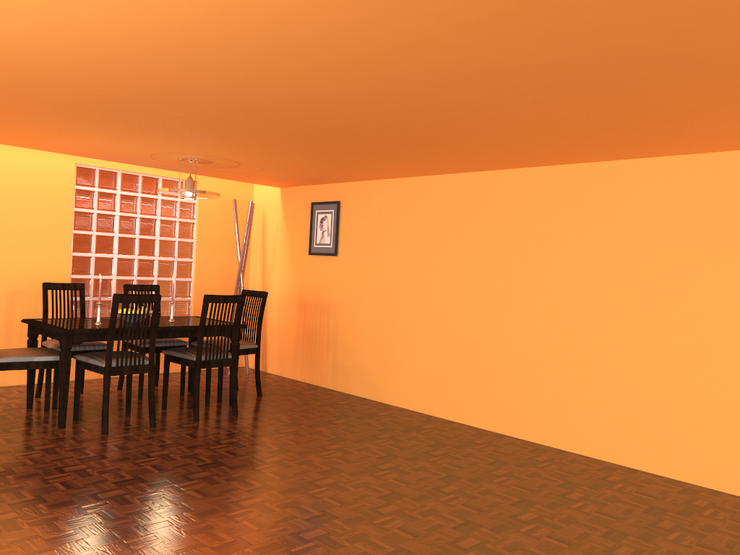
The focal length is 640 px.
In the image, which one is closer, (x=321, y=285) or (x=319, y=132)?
(x=319, y=132)

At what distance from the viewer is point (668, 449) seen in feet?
11.2

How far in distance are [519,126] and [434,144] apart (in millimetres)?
625

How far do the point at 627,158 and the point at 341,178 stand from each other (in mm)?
2230

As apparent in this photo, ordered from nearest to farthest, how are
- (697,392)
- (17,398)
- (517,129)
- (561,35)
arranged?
(561,35)
(517,129)
(697,392)
(17,398)

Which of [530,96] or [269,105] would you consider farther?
[269,105]

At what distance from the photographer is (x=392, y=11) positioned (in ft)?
5.63

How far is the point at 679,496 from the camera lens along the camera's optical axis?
10.2 ft

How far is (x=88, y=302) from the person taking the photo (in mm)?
5165

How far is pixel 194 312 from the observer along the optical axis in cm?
582

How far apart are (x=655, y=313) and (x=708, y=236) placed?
483mm

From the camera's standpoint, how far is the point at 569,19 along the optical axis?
1.70 meters

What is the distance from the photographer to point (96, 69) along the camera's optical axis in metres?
2.40

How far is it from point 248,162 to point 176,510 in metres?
2.56

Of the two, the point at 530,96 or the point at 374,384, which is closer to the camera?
the point at 530,96

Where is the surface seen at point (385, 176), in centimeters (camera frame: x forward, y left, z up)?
(481, -12, 76)

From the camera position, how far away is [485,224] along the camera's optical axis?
428 cm

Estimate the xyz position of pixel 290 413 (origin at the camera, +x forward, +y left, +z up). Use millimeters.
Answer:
(4381, 546, -931)

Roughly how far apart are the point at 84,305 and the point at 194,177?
165 centimetres

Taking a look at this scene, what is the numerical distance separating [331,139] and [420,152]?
0.56 m

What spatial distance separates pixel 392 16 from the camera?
1746 mm

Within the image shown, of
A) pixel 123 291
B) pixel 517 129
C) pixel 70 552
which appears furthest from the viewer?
pixel 123 291

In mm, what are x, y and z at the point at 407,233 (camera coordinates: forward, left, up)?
(4774, -277, 331)
